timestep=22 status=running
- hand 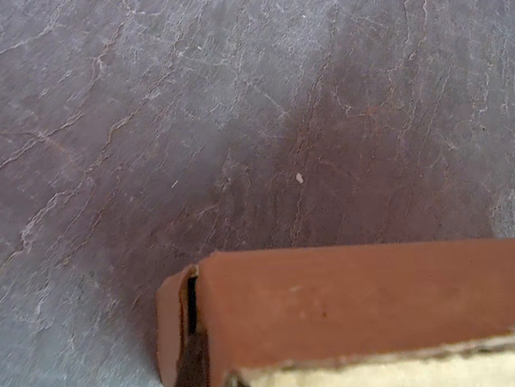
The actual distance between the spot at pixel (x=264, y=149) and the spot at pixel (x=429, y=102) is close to 6.9 inches.
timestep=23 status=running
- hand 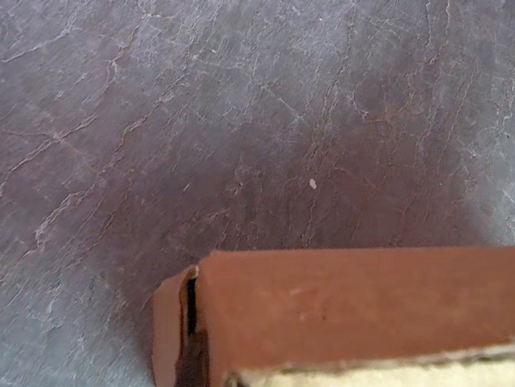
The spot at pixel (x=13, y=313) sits 8.9 inches from the camera.
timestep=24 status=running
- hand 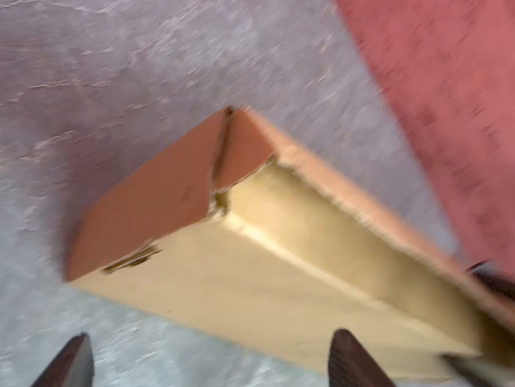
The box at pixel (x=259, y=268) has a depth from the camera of 7.2 inches.
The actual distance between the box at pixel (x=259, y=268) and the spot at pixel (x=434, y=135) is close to 26.6 inches.
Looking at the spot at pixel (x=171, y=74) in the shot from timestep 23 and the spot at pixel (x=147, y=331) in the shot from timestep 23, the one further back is the spot at pixel (x=171, y=74) in the shot from timestep 23.
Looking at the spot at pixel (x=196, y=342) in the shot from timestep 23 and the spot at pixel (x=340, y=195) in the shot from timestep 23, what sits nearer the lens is the spot at pixel (x=196, y=342) in the shot from timestep 23.
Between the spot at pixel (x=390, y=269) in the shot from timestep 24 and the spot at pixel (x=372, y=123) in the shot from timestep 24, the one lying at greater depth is the spot at pixel (x=372, y=123) in the shot from timestep 24.
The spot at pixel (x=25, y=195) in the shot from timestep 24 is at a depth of 9.5 inches.
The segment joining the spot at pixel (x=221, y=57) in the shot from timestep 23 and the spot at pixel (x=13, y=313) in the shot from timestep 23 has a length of 8.9 inches.
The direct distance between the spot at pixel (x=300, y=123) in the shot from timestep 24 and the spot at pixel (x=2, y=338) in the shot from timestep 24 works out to 15.2 inches.
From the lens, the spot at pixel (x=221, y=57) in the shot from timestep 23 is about 12.1 inches away.
